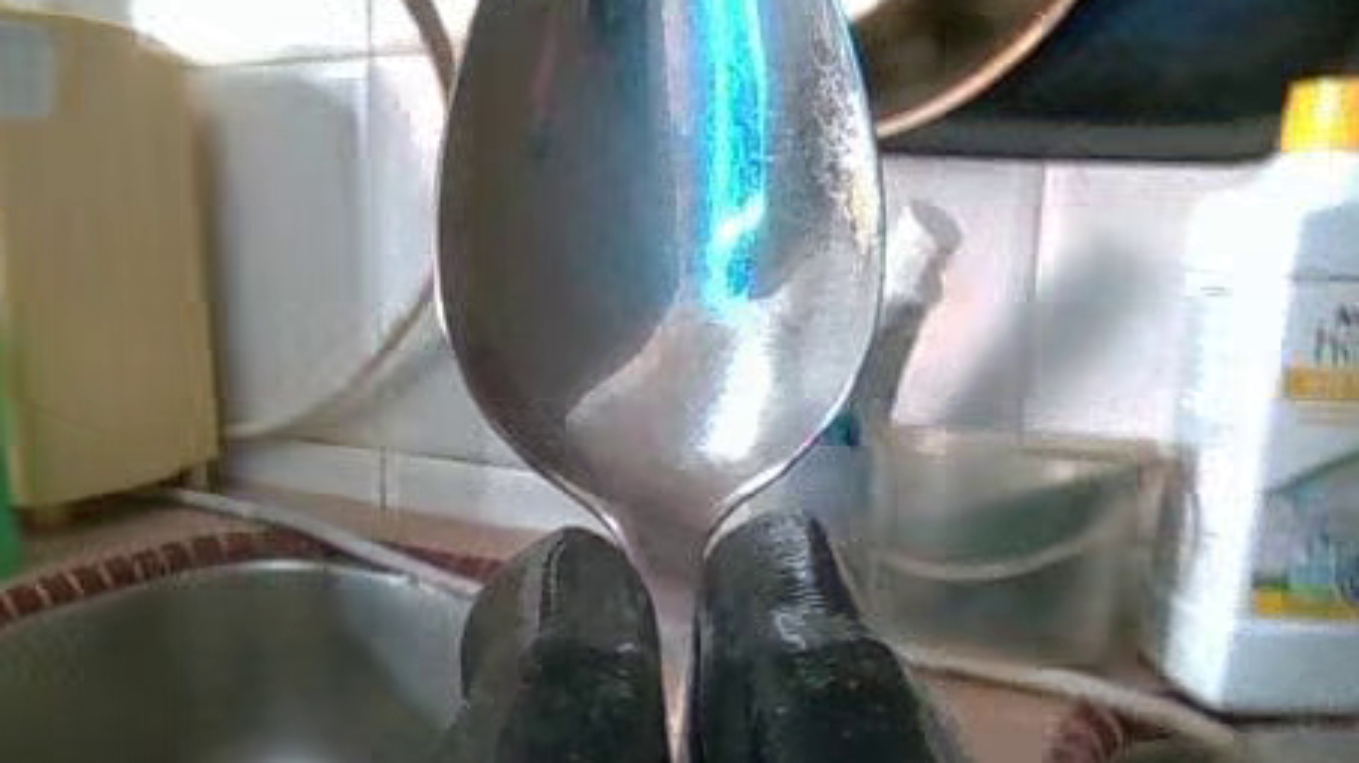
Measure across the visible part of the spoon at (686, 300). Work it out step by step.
Physical size ≈ 4.1 cm
Opposite edges: (444, 300), (875, 300)
Apparent size = 875 − 444 = 431 px
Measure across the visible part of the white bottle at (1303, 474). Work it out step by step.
Physical size ≈ 22.5 cm
Opposite edges: (1274, 710), (1353, 78)
Apparent size = √((1353 − 1274)² + (710 − 78)²) = 637 px
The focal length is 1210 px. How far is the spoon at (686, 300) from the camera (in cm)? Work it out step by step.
Depth = focal length × physical size / apparent size = 1210 × 4.1 / 431 = 11.5 cm
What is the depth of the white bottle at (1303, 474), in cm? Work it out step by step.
Depth = focal length × physical size / apparent size = 1210 × 22.5 / 637 = 42.7 cm
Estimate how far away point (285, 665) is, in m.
0.69
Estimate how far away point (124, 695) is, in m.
0.65
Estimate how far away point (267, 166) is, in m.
0.76
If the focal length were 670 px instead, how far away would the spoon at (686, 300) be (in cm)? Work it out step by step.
Depth = focal length × physical size / apparent size = 670 × 4.1 / 431 = 6.4 cm
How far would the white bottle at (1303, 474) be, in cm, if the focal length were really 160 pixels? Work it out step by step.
Depth = focal length × physical size / apparent size = 160 × 22.5 / 637 = 5.7 cm
